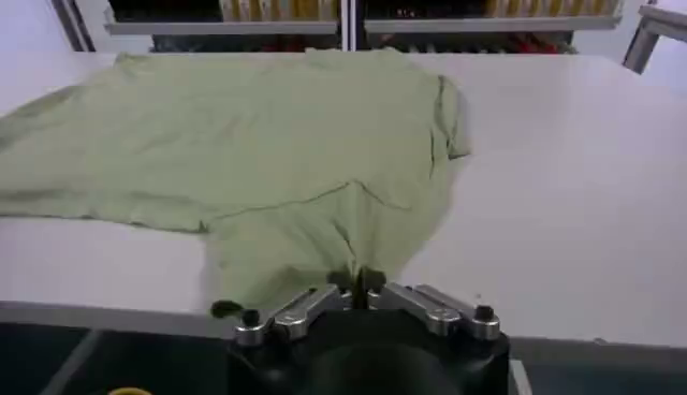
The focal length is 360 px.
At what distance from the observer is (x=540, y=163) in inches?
13.58

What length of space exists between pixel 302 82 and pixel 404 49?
1033 millimetres

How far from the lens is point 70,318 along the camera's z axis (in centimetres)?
22.5

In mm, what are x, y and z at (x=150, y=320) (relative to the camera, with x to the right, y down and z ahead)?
(-123, 72, 220)

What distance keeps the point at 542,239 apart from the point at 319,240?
163 millimetres

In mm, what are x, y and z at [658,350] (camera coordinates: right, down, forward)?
(170, 80, 193)

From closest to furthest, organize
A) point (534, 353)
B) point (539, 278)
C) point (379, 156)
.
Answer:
point (534, 353), point (539, 278), point (379, 156)

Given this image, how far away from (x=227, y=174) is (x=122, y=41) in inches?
81.23

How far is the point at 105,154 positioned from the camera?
1.234ft

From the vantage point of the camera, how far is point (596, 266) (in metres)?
0.237

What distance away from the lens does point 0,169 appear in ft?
1.161

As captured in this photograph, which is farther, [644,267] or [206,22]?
[206,22]

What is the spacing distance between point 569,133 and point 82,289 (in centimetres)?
47.5

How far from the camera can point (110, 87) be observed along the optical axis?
1.798 feet

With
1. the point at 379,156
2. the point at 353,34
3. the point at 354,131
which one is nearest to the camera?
the point at 379,156

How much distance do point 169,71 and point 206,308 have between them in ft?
1.758

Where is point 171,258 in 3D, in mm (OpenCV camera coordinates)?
(-126, 38, 252)

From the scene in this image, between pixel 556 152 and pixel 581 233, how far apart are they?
5.09 inches

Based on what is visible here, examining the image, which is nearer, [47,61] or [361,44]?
[47,61]

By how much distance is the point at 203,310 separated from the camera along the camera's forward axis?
0.706 feet

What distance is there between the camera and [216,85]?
1.785 ft

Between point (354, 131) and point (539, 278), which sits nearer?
point (539, 278)

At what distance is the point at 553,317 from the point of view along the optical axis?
0.678 feet
